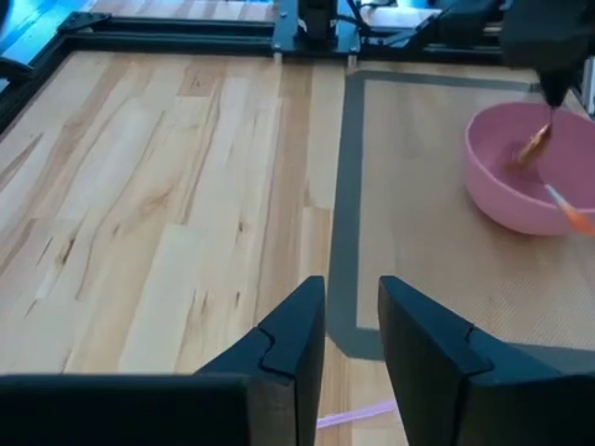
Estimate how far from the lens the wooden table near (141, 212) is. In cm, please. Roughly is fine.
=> 41 centimeters
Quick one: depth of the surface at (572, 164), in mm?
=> 393 millimeters
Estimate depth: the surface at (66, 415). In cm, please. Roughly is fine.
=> 4 centimeters
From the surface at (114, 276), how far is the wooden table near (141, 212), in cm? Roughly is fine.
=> 8 centimeters
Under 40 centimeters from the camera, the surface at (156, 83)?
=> no
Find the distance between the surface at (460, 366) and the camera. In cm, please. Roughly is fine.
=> 6 centimeters
